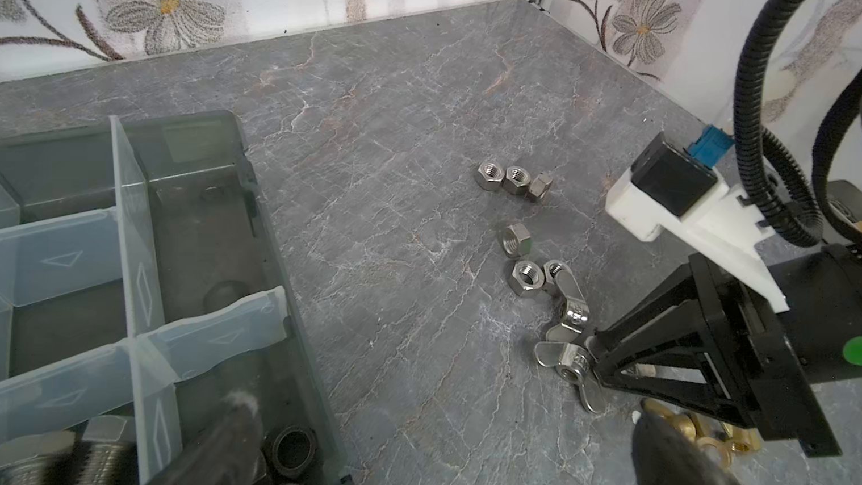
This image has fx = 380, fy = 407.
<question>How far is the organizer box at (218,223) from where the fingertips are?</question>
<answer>The organizer box at (218,223) is 22.8 cm away.</answer>
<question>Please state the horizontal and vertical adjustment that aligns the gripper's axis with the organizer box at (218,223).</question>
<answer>Move 15.3 cm to the left and 3.9 cm down.</answer>
